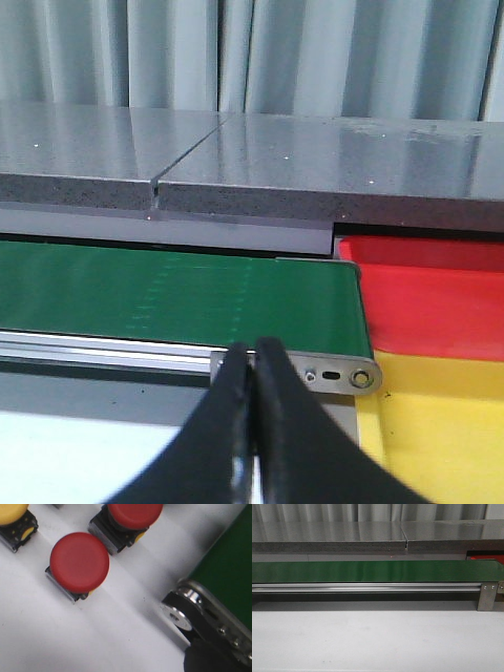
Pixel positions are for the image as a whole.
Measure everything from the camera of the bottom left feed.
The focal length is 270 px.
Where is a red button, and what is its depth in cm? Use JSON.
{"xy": [79, 562], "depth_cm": 17.2}
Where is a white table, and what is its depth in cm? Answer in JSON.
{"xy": [78, 666], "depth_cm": 23.9}
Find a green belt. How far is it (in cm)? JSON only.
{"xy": [238, 572], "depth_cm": 19.0}
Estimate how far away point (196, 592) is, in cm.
18.6
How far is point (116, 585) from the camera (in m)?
0.249
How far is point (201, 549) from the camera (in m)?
0.264
